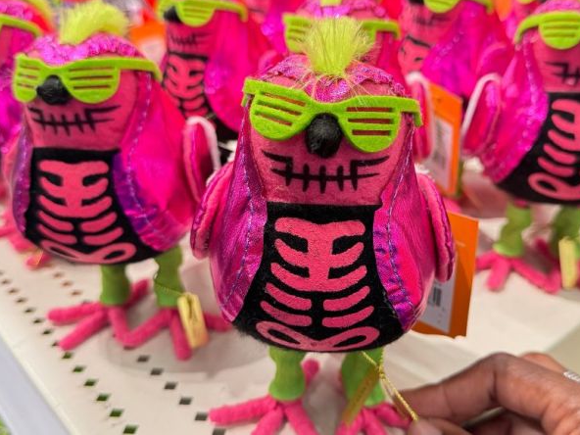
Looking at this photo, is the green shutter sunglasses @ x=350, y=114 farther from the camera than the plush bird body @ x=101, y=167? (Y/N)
N
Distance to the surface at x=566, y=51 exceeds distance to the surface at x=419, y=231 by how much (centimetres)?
8.7 centimeters
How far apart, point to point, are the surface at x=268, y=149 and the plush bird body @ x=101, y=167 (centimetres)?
10.3 centimeters
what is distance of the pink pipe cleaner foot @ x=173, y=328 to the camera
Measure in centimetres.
47.2 centimeters
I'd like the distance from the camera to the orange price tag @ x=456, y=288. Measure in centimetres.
40.9 centimeters
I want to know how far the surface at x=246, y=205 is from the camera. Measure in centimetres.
35.5 centimeters
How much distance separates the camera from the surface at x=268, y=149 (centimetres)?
33.7 centimeters
